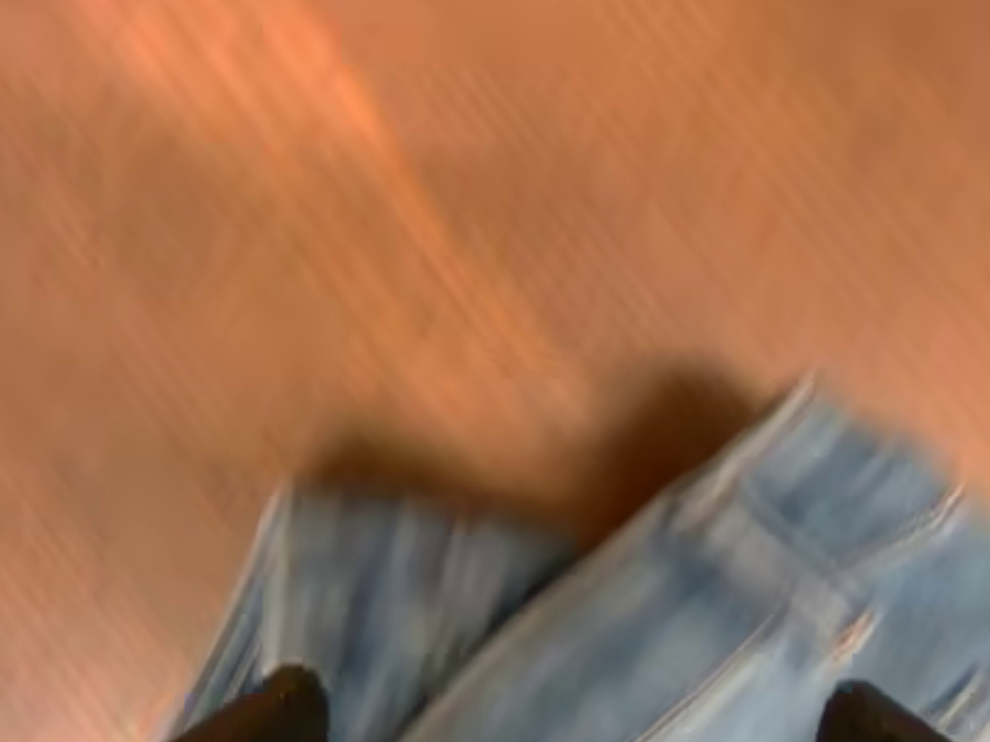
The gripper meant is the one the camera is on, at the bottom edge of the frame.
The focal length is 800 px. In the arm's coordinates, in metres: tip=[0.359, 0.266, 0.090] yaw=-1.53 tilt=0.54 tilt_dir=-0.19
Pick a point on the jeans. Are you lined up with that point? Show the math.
Jeans: pixel (580, 696)
Where the gripper would land: (521, 598)
Error right in the picture ≈ 0.014 m
Error up in the picture ≈ -0.023 m
Picture right, in the arm's axes = (cos(yaw), sin(yaw)) = (cos(-1.53), sin(-1.53)) = (0.041, -0.999)
Picture up, in the arm's axes = (-sin(yaw), cos(yaw)) = (0.999, 0.041)
Move = error right × picture right + error up × picture up = 0.014 × (0.041, -0.999) + (-0.023) × (0.999, 0.041) = (-0.022, -0.015) m
New position = tip + move = (0.359, 0.266) + (-0.022, -0.015) = (0.337, 0.251) m
Length of the move = √((-0.022)² + (-0.015)²) = 0.027 m
Lined up (within 0.02 m)? 0.027 ≥ 0.02, so no
